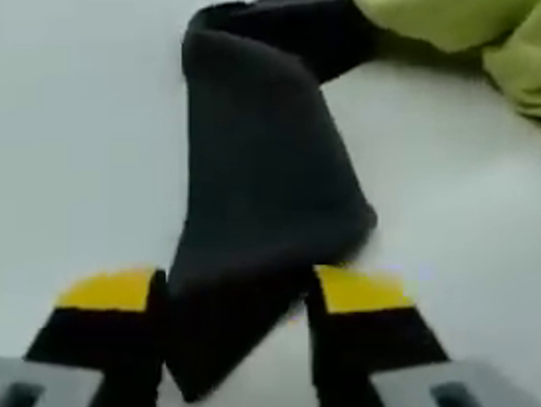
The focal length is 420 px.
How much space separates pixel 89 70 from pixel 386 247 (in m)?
0.220

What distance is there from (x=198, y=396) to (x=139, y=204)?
0.313 feet

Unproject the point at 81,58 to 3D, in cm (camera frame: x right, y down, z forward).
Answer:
(-13.6, -10.0, 26.5)

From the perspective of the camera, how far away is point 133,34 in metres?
0.287

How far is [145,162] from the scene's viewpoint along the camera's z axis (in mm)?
209

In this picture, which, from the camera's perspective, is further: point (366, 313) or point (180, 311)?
point (180, 311)

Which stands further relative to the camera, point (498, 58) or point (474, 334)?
point (498, 58)

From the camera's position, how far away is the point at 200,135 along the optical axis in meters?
0.215

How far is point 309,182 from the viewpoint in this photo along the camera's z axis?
0.611 feet

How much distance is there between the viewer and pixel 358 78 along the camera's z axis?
265 mm

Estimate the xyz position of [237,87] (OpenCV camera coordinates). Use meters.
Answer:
(-0.018, -0.063, 0.222)

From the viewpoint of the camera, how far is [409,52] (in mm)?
290

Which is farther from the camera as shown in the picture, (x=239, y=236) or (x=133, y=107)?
(x=133, y=107)

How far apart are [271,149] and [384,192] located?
0.061 metres

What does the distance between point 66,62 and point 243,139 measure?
15.9cm

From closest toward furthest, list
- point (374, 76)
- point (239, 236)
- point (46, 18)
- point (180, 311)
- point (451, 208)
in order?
point (180, 311) → point (239, 236) → point (451, 208) → point (374, 76) → point (46, 18)

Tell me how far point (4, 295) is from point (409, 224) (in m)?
0.187

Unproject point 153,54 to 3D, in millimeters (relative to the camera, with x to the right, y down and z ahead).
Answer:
(-83, -104, 272)

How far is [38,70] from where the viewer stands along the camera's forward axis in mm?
255

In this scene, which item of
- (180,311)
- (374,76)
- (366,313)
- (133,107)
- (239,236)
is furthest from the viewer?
(374,76)

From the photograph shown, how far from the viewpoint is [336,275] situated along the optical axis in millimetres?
117

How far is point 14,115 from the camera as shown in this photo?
8.80 inches

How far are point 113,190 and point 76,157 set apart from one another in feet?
0.115
